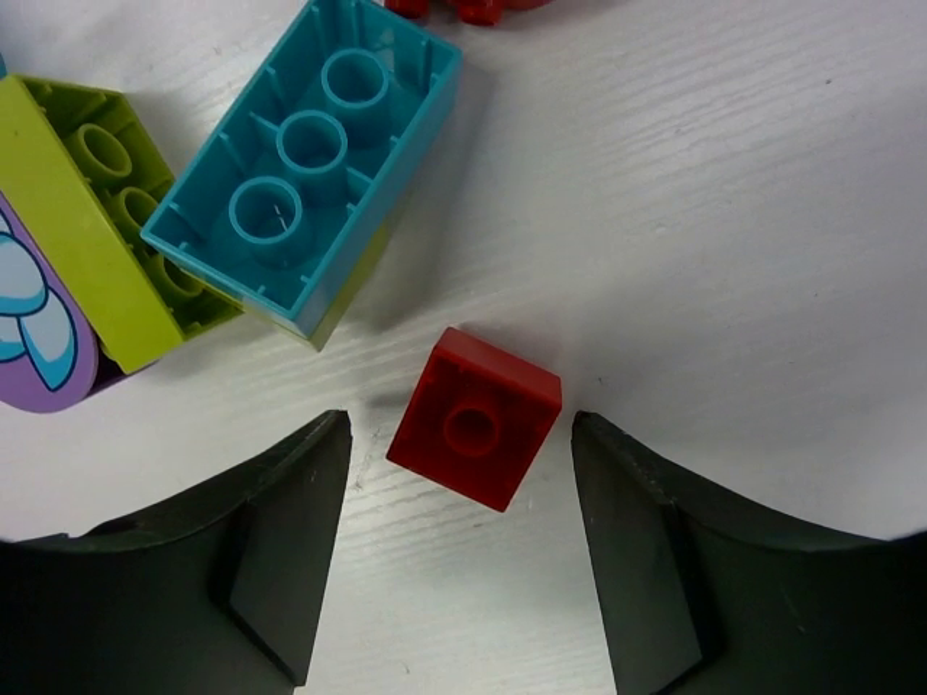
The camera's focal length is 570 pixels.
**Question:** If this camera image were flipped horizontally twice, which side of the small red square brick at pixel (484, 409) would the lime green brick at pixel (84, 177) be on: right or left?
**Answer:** left

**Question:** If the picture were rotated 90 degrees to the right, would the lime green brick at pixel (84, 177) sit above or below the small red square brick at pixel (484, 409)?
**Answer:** above

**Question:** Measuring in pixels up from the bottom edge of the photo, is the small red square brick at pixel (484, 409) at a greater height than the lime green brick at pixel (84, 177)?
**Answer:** no

